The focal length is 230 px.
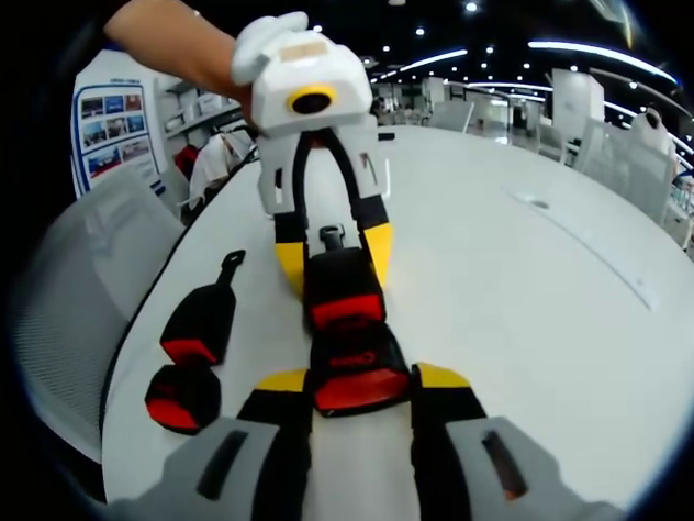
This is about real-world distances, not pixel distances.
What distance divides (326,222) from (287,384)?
0.226 meters

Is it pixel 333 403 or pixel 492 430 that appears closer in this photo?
pixel 492 430

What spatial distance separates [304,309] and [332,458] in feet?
0.359

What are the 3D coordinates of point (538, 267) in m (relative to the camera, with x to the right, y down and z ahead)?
(0.185, 0.006, 0.168)

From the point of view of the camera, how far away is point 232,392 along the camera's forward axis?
12.0 centimetres

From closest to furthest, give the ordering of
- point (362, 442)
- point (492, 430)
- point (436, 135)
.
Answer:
1. point (492, 430)
2. point (362, 442)
3. point (436, 135)

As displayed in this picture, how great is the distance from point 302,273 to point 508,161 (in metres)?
0.678

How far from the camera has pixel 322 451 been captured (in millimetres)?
89

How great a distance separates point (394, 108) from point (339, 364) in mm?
6383

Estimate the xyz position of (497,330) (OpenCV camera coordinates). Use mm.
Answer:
(104, 48, 130)

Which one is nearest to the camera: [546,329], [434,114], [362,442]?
[362,442]

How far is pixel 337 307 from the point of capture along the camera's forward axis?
13.5 cm

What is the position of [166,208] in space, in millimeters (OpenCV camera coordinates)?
(-355, -104, 343)

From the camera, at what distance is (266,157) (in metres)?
0.142

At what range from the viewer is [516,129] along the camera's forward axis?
3802 mm

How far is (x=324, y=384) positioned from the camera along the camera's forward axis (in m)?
0.098

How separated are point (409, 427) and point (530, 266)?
7.23 inches

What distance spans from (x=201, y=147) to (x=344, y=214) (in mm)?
2447

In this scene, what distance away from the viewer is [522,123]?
357.2 cm

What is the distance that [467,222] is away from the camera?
0.247 metres

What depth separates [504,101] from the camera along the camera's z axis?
12.202 feet

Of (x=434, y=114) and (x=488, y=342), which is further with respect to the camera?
(x=434, y=114)

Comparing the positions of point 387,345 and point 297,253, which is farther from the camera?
point 297,253
